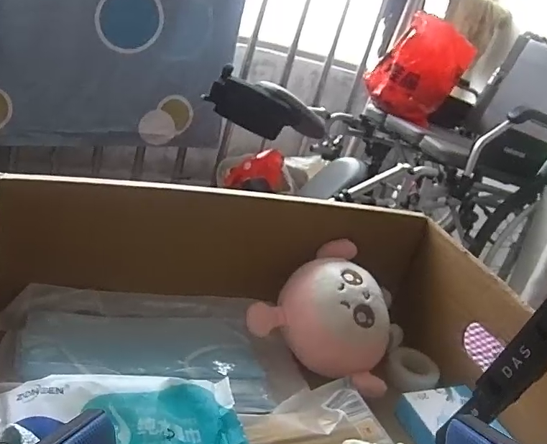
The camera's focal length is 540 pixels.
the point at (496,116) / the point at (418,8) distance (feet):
1.8
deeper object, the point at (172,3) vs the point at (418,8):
point at (418,8)
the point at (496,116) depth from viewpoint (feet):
5.4
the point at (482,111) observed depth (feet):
5.6
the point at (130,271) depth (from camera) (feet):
1.3
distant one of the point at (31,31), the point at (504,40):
point at (504,40)
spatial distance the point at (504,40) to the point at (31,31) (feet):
5.8
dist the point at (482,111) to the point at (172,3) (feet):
3.5
